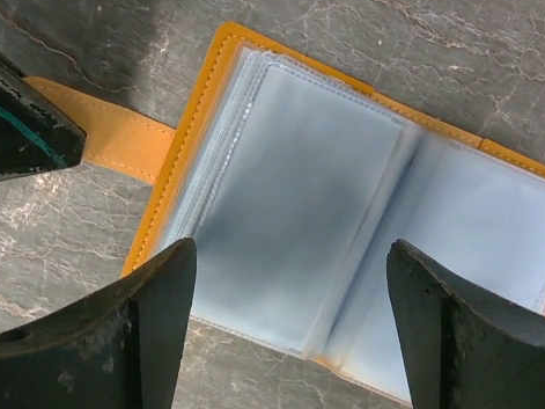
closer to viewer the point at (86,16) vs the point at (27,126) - The point at (27,126).
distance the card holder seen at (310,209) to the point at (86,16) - 9.9 cm.
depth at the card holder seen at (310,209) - 15.8 cm.
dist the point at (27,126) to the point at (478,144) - 15.0 cm.
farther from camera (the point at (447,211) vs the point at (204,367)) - The point at (204,367).
